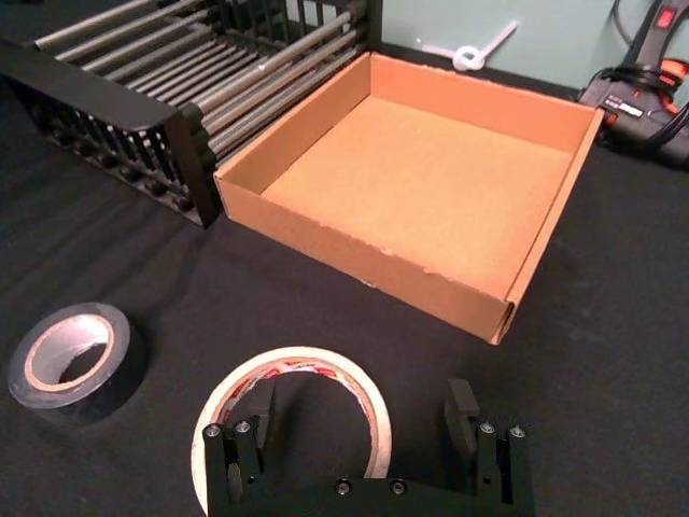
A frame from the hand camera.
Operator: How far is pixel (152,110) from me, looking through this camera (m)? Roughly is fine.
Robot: 0.24 meters
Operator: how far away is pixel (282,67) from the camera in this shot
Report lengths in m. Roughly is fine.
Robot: 0.31 meters
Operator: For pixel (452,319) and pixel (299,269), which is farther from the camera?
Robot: pixel (299,269)
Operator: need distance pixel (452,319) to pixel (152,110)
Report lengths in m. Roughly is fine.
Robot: 0.21 meters
